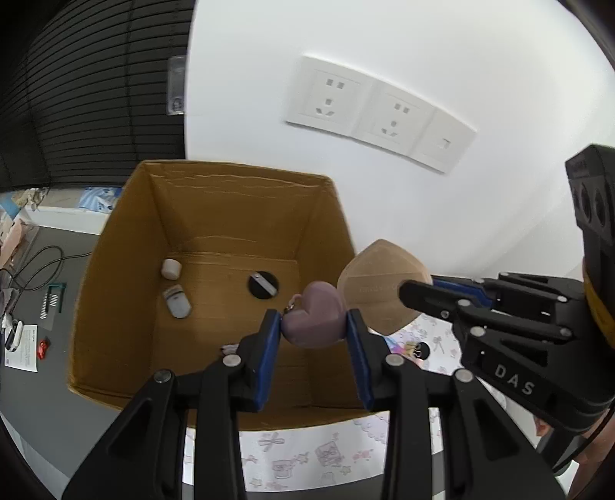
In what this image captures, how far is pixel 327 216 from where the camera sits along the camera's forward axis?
315 mm

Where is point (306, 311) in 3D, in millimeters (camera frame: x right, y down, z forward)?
(-3, 29, 118)

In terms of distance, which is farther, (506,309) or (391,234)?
(391,234)

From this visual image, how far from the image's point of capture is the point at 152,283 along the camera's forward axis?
32.3 centimetres

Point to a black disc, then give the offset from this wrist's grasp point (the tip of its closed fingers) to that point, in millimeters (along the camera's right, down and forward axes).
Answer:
(262, 284), offset (-89, 19, 277)

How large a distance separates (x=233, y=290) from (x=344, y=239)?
0.24m

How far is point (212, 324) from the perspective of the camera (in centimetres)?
35.8

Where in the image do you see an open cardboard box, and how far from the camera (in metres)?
(126, 246), 0.231 metres

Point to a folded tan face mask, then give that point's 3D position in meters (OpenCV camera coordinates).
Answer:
(380, 284), at (0.049, 0.022, 0.167)

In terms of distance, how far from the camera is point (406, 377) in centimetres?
6.7

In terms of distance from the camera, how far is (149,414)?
0.05 metres

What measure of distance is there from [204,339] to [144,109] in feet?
1.23

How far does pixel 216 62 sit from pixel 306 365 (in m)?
0.44

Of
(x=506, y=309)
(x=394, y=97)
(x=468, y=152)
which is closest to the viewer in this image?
(x=506, y=309)

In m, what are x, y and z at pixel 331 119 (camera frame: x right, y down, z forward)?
(0.022, -0.158, 0.246)

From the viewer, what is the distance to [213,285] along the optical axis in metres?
0.39

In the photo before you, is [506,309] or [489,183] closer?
[506,309]

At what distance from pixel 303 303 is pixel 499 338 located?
0.10m

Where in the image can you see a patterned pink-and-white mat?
[308, 458]

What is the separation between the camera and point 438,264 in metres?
0.55

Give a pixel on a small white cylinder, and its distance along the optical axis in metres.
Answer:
(171, 268), 0.358 metres

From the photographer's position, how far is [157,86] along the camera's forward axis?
0.677 feet
